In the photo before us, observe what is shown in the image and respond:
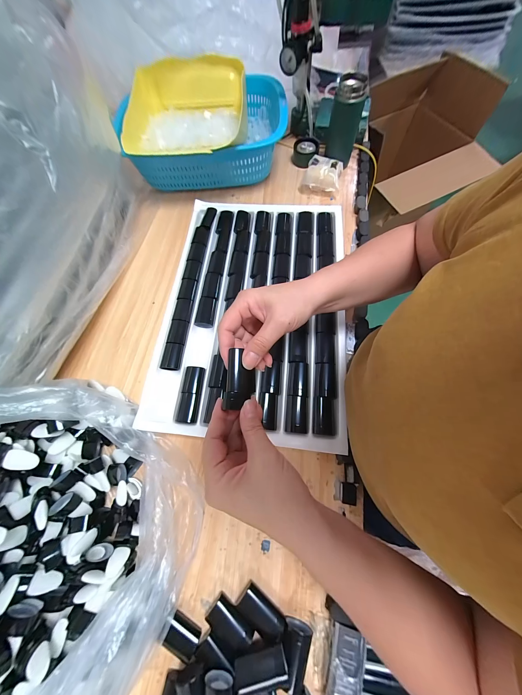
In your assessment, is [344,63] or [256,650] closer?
[256,650]

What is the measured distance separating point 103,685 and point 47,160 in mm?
574

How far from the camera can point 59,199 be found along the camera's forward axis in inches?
10.98

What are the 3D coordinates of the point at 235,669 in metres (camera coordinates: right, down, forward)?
(-0.030, 0.379, 0.272)

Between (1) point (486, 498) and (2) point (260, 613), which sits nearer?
(1) point (486, 498)

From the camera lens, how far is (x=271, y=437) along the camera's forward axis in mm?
359

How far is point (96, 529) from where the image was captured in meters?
0.313

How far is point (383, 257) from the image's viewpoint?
0.299 m

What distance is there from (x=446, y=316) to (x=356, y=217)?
44.7cm

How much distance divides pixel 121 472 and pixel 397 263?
491 mm

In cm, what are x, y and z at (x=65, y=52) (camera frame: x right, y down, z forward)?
(-25.4, -38.4, 30.1)

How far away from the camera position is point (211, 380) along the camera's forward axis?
0.404 m

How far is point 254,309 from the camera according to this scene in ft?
0.818

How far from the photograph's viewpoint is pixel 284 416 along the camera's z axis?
37.6 centimetres

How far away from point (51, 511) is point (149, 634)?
0.624ft

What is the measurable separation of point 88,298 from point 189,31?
2.123 ft

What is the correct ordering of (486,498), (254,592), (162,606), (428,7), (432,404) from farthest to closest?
1. (428,7)
2. (254,592)
3. (162,606)
4. (432,404)
5. (486,498)

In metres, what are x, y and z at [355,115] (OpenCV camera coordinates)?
(0.197, -0.481, 0.480)

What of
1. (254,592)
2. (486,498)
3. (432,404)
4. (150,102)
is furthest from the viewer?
(150,102)

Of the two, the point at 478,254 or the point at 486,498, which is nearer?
the point at 486,498

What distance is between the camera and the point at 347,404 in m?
0.354

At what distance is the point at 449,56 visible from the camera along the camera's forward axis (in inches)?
39.39

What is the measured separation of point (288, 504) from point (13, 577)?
1.216 feet
